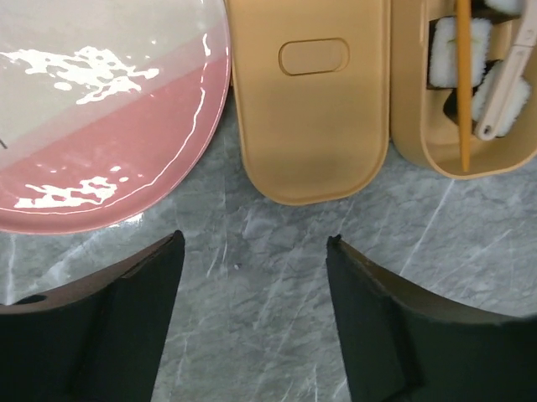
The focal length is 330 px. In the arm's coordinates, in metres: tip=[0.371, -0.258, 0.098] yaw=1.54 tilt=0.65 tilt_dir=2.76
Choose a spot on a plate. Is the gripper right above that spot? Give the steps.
Plate: at (114, 85)
Going straight down, the gripper lands at: (229, 196)
Error right in the image ≈ -0.065 m
Error up in the image ≈ 0.071 m
Image right, in the arm's axes = (cos(yaw), sin(yaw)) = (cos(1.54), sin(1.54)) = (0.031, 1.000)
Image up, in the arm's axes = (-sin(yaw), cos(yaw)) = (-1.000, 0.031)
Move = error right × image right + error up × image up = -0.065 × (0.031, 1.000) + 0.071 × (-1.000, 0.031) = (-0.073, -0.063) m
New position = tip + move = (0.371, -0.258) + (-0.073, -0.063) = (0.298, -0.321) m
Distance to move = √((-0.073)² + (-0.063)²) = 0.096 m
Lined up (within 0.02 m)? 0.096 ≥ 0.02, so no
